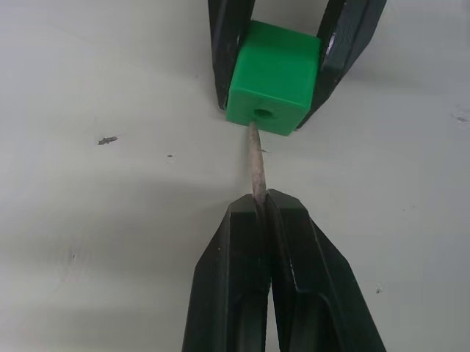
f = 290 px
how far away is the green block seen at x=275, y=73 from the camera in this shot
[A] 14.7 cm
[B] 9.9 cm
[B]
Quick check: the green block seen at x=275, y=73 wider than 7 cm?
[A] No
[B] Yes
[A]
